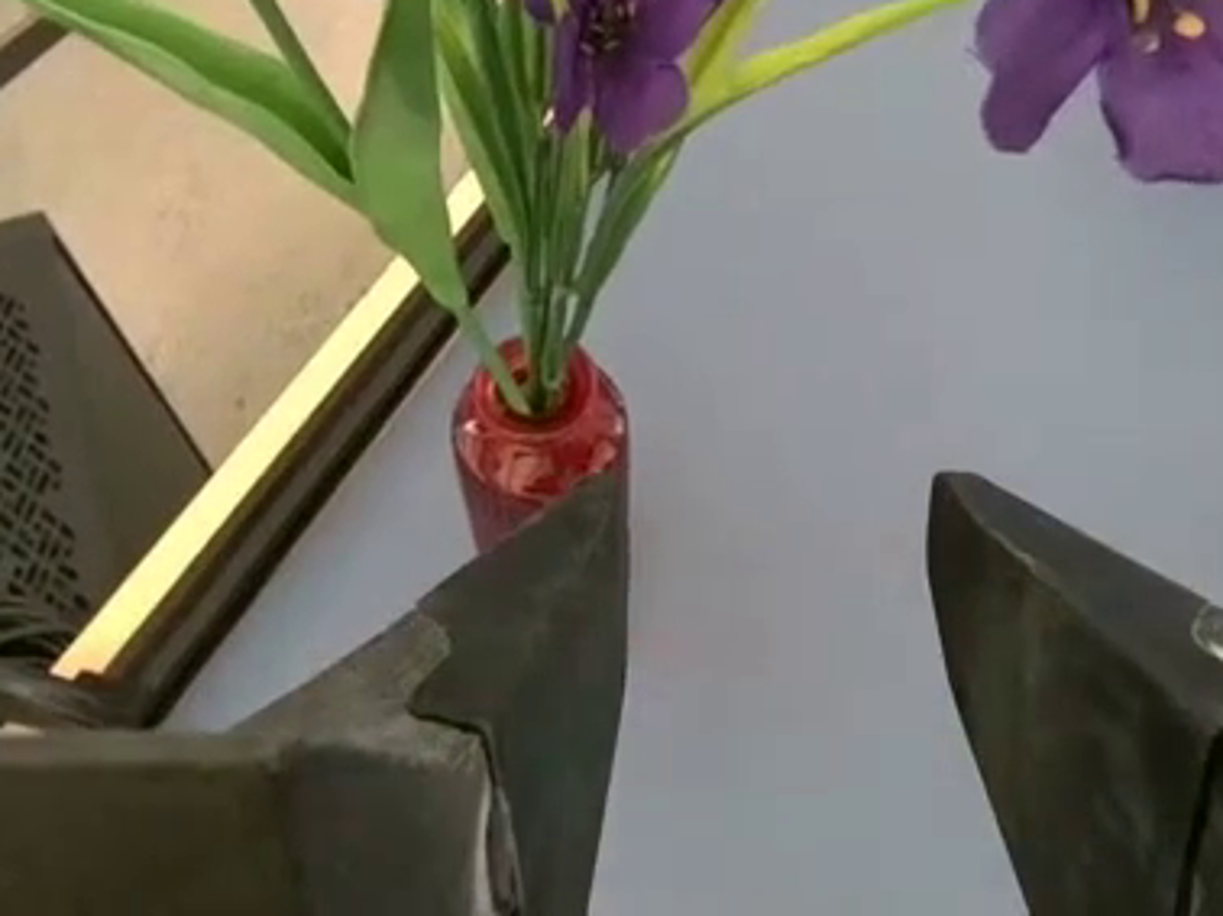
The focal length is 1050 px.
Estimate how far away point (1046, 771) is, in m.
0.079
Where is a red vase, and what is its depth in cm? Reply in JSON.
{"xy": [538, 441], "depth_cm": 29.4}
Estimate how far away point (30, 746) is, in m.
0.036
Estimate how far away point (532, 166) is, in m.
0.236
